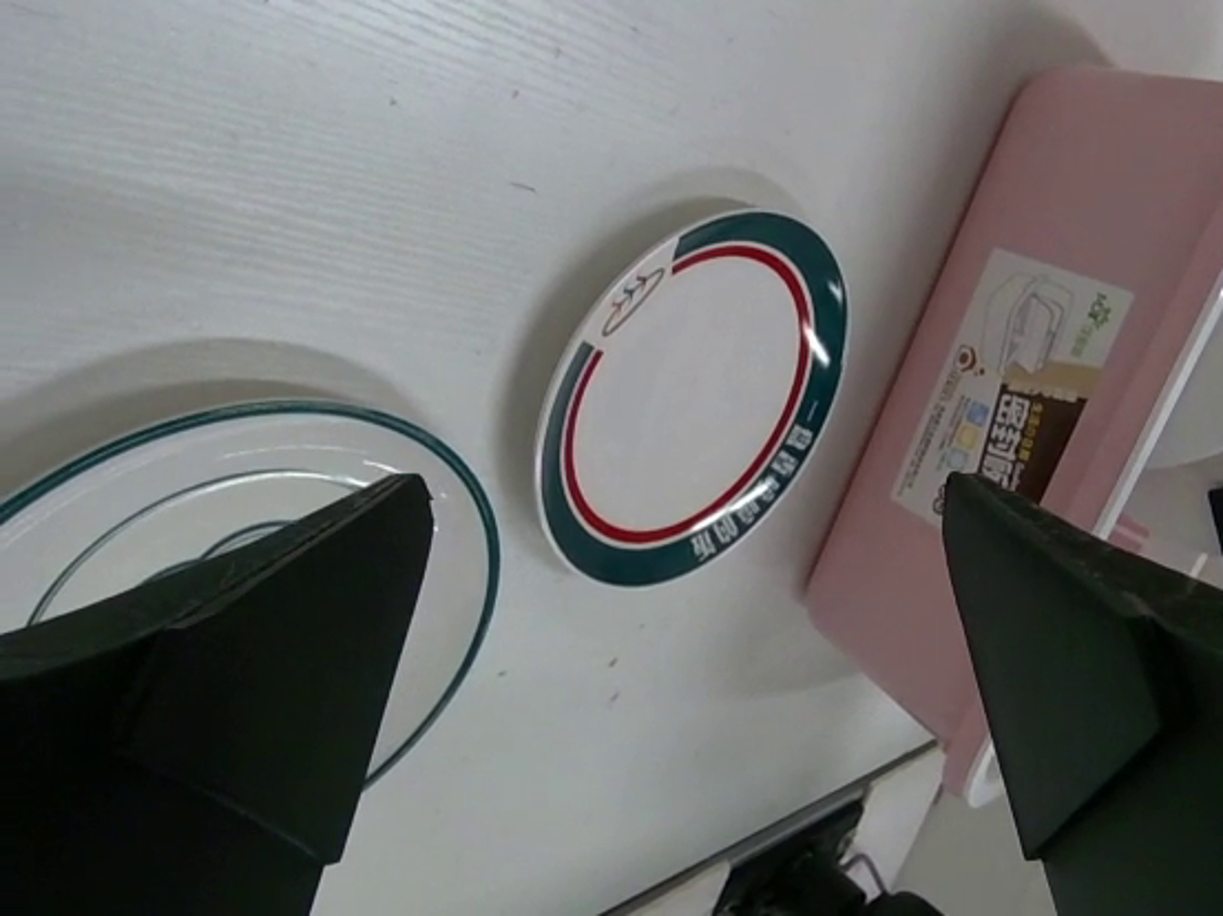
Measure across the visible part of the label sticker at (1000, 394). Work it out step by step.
Physical size ≈ 7.5 cm
Opposite edges: (943, 370), (1073, 425)
Apparent size = √((1073 − 943)² + (425 − 370)²) = 141 px
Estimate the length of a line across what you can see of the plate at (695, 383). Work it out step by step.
Physical size ≈ 17.4 cm
Opposite edges: (599, 581), (782, 215)
Apparent size = √((782 − 599)² + (581 − 215)²) = 409 px
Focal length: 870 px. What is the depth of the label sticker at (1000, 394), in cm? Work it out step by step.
Depth = focal length × physical size ÷ apparent size = 870 × 7.5 ÷ 141 = 46.3 cm
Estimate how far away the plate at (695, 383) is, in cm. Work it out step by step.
Depth = focal length × physical size ÷ apparent size = 870 × 17.4 ÷ 409 = 37.0 cm
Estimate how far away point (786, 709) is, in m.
0.604
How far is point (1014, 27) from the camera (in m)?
0.445
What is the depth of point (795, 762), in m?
0.655
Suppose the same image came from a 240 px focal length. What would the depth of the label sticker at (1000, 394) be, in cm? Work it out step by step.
Depth = focal length × physical size ÷ apparent size = 240 × 7.5 ÷ 141 = 12.8 cm
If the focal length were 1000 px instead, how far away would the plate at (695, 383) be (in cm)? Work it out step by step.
Depth = focal length × physical size ÷ apparent size = 1000 × 17.4 ÷ 409 = 42.5 cm
